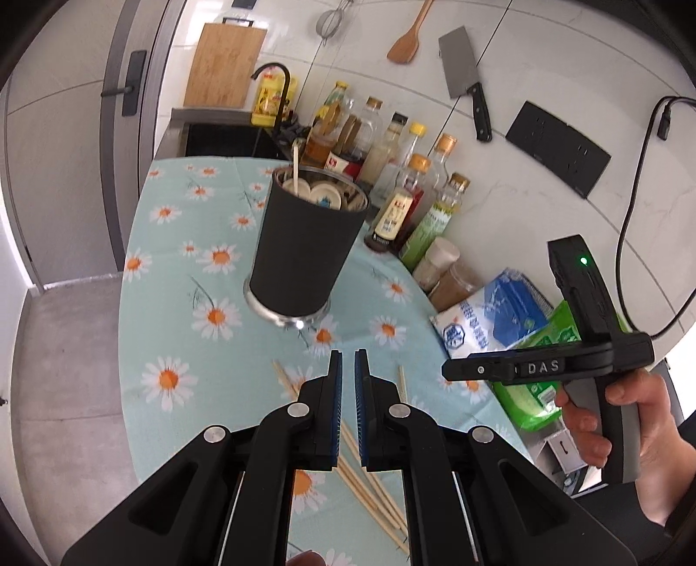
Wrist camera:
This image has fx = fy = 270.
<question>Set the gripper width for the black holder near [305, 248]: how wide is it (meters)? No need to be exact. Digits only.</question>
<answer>0.10</answer>
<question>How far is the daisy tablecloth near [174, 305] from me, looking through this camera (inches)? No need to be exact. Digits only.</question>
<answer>11</answer>
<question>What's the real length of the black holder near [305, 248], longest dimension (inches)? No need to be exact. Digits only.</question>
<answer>8</answer>
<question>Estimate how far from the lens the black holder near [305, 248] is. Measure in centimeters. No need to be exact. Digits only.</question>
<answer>25</answer>
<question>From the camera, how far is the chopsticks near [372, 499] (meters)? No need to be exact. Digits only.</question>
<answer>0.21</answer>
